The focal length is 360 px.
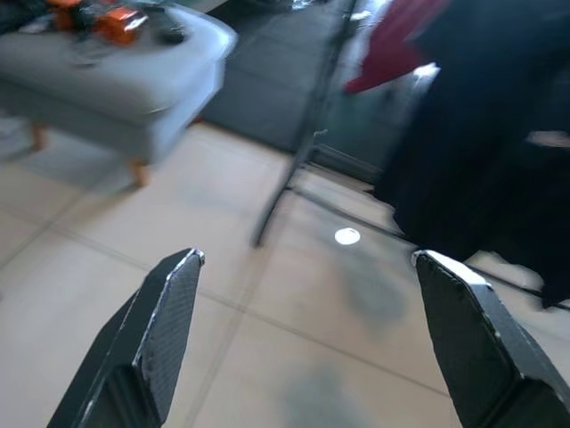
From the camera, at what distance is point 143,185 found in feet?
3.465

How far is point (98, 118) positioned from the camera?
85.1cm

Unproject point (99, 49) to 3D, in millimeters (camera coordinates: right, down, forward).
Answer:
(-443, -383, 845)

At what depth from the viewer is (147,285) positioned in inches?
3.32

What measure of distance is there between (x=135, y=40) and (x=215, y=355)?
30.95 inches

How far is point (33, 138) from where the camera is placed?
3.406 feet

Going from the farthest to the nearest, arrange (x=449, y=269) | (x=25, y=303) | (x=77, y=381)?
(x=25, y=303)
(x=449, y=269)
(x=77, y=381)

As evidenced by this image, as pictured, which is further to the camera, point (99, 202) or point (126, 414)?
point (99, 202)

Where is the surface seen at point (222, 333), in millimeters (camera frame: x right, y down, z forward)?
(-149, 279, 824)

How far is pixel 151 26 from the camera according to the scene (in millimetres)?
947

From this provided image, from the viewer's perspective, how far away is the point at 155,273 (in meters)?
0.090

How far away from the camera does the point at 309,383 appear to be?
2.612 ft

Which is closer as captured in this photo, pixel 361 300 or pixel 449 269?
pixel 449 269

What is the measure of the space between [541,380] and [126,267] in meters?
0.919

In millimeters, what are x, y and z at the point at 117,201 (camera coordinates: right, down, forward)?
(-471, -29, 994)

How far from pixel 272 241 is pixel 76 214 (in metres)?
0.524

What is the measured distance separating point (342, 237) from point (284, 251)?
0.663 feet

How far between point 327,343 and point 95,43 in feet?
2.975

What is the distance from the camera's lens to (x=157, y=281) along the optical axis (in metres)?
0.084

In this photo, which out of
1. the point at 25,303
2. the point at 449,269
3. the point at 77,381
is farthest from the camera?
the point at 25,303

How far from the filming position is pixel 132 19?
2.882 feet

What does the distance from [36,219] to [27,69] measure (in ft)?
1.157

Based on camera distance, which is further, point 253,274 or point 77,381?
point 253,274
